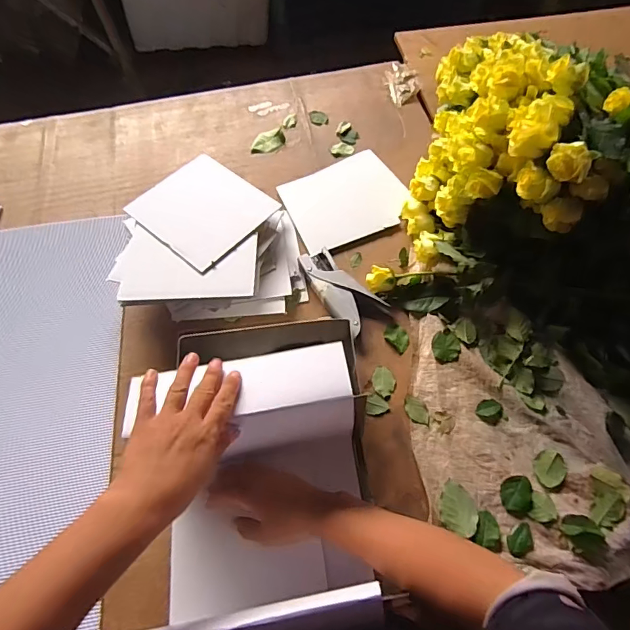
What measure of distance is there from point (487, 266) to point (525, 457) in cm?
25.0

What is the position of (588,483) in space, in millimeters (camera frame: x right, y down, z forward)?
(321, 197, 525)

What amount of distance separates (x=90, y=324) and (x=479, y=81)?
692mm

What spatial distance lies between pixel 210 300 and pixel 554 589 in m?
0.486

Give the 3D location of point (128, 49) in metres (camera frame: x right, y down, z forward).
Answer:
(-0.783, -1.125, 1.940)

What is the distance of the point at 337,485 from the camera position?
53.4 cm

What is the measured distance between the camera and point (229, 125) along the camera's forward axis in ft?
2.854

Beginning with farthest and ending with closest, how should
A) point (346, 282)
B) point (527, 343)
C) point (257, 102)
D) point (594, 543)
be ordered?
point (257, 102) → point (346, 282) → point (527, 343) → point (594, 543)

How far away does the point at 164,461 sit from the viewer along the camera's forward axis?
36.4 centimetres

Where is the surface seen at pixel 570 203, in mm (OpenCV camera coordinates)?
(309, -135, 527)

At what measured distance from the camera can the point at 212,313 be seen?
0.626 meters

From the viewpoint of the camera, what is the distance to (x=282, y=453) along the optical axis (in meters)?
0.530

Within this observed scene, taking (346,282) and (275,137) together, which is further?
(275,137)

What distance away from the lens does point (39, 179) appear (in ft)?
2.716

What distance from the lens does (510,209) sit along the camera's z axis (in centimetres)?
59.7

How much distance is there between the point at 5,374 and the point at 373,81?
2.709ft

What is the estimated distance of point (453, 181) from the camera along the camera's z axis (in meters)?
0.602

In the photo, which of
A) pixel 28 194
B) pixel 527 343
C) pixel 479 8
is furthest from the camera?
pixel 479 8

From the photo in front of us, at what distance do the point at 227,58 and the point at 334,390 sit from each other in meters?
2.195

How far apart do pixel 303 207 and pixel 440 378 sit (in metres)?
0.358

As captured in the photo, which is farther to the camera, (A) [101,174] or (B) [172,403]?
(A) [101,174]

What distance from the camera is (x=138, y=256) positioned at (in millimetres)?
651

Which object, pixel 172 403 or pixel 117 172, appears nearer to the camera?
pixel 172 403
